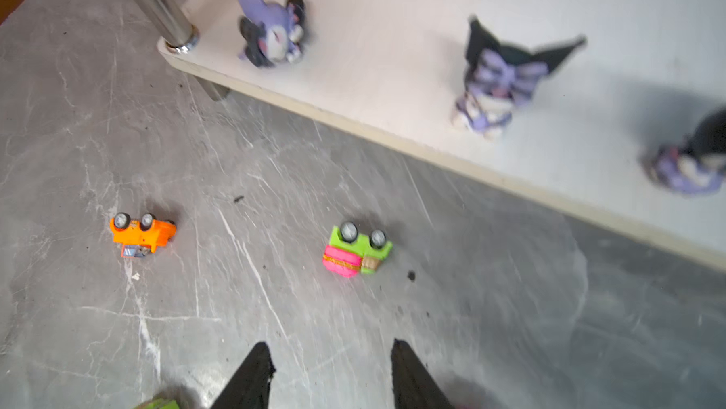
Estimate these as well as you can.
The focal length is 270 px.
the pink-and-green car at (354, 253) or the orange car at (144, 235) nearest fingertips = pink-and-green car
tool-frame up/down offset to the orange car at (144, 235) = down by 4.1 cm
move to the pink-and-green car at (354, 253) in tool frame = right by 2.0 cm, down by 3.9 cm, forward by 10.5 cm
